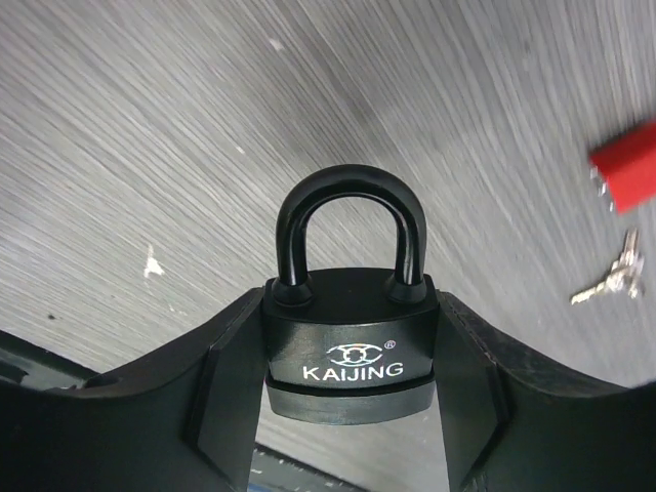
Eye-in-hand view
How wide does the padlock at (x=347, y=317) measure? 2.0 inches.
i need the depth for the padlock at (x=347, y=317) 4.9 inches.
